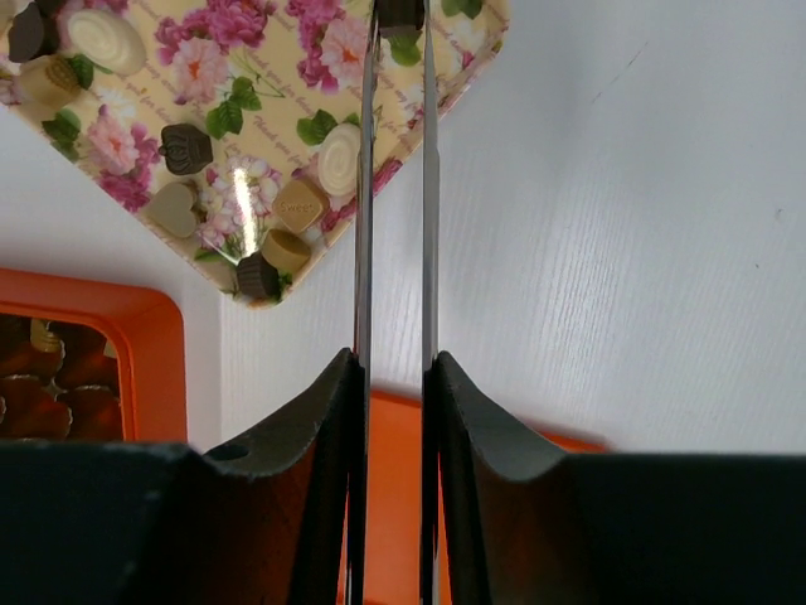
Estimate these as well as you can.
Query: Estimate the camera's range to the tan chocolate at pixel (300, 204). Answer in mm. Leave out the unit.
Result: 264
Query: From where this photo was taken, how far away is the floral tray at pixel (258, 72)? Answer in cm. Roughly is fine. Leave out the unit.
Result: 26
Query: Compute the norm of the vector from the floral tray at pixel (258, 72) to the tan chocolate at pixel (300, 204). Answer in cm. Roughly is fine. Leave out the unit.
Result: 7
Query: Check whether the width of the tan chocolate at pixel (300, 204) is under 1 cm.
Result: No
